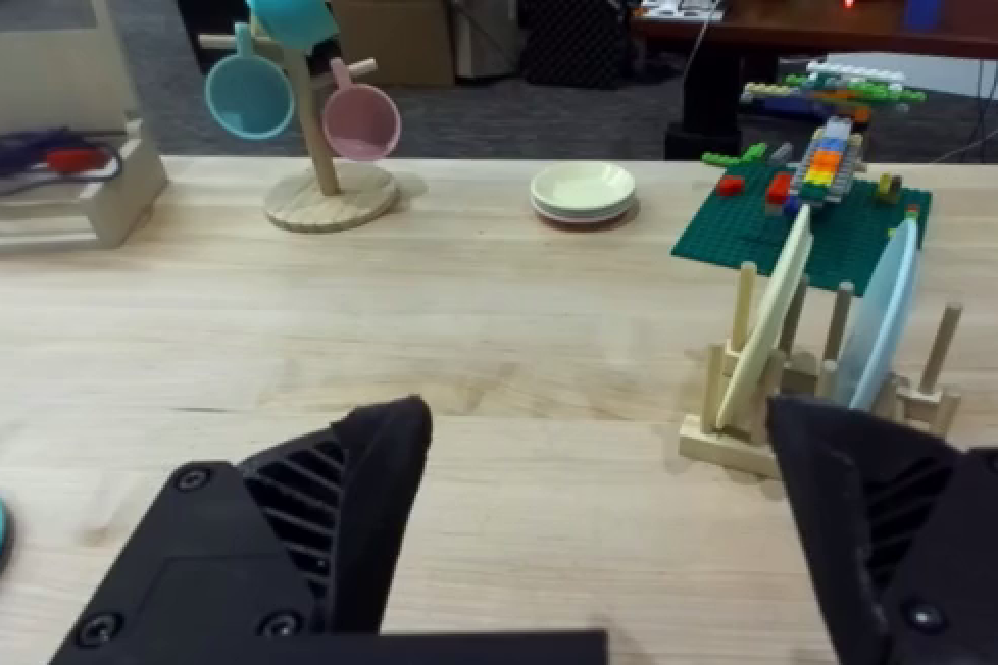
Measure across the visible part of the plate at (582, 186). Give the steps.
Real size ≈ 7.8 cm
Opposite edges: (531, 187), (633, 187)
Apparent size = 633 - 531 = 102 px
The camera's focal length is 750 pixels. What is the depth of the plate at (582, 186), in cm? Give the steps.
Depth = focal length · real size / apparent size = 750 · 7.8 / 102 = 57.4 cm
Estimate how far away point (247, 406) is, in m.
0.413
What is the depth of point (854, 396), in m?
0.313
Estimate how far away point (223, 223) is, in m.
0.569
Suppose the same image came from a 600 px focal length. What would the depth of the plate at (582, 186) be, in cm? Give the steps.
Depth = focal length · real size / apparent size = 600 · 7.8 / 102 = 45.9 cm
